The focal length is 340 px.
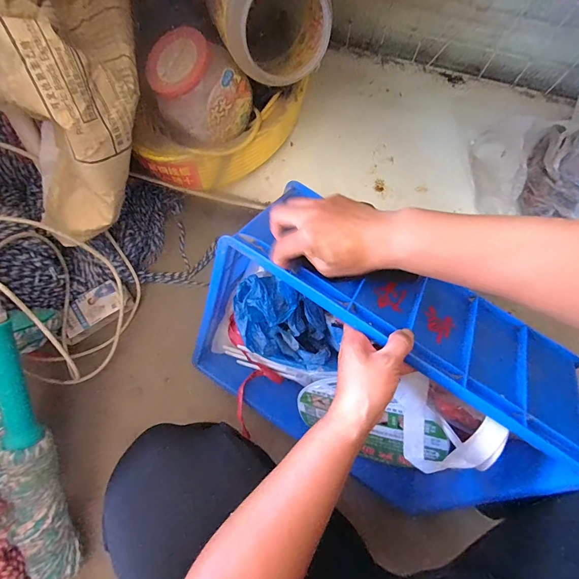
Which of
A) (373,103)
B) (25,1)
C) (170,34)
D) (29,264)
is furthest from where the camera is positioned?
(373,103)

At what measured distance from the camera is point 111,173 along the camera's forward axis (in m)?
0.477

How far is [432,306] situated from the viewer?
43.5 centimetres

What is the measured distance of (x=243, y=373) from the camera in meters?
0.625

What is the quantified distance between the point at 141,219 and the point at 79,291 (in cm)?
19.4

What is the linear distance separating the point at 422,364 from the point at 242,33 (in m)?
0.462

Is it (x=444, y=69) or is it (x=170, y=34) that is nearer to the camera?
(x=170, y=34)

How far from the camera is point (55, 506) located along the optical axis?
0.550 metres

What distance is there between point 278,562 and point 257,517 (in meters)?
0.034

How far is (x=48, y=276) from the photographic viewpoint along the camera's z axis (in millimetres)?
584

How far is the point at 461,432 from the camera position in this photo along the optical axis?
425 millimetres

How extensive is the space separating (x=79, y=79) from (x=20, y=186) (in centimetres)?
36.7

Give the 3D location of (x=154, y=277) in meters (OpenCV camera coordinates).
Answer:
(-0.286, -0.025, 0.731)

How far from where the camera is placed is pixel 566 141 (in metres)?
0.563

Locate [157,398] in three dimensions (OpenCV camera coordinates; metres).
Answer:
(-0.268, 0.222, 0.701)

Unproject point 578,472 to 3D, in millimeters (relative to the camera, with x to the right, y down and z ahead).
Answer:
(288, 182, 343)

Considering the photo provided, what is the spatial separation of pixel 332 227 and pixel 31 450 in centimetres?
52.5

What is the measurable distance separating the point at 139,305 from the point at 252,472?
43.8 cm

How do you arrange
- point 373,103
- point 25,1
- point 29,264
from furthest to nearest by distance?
point 373,103 → point 29,264 → point 25,1

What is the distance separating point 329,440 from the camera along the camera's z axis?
1.022ft

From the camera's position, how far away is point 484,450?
0.368 m

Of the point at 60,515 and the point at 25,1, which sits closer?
the point at 25,1
